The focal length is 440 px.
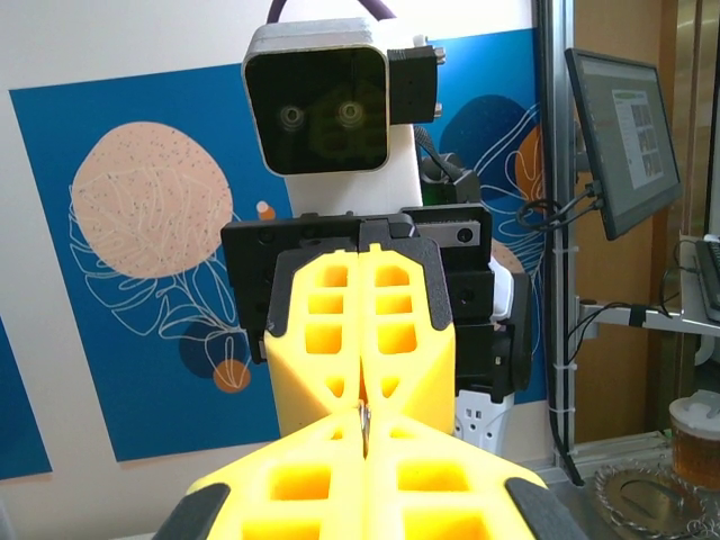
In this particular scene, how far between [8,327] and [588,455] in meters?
1.028

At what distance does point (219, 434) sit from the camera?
2.527ft

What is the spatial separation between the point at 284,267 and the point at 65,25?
2.250ft

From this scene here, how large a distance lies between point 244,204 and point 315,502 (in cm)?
65.6

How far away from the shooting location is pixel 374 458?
72mm

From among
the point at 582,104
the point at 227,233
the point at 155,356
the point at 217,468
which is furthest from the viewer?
the point at 217,468

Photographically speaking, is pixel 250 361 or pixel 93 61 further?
pixel 250 361

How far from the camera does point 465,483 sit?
0.069 metres

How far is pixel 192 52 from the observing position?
622 millimetres

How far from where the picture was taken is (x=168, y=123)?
644mm

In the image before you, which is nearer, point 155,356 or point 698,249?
point 698,249

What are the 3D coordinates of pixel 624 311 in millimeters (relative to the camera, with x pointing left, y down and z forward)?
(-420, 66, 698)

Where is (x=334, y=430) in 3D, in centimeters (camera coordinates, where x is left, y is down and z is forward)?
(0.5, 3.0, 8.3)

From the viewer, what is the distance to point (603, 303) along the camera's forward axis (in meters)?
0.725

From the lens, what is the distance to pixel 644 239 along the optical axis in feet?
3.118

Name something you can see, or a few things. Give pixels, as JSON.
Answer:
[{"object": "keyring", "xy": [362, 420]}]

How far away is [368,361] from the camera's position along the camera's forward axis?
11.1cm

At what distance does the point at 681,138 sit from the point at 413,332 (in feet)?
3.286
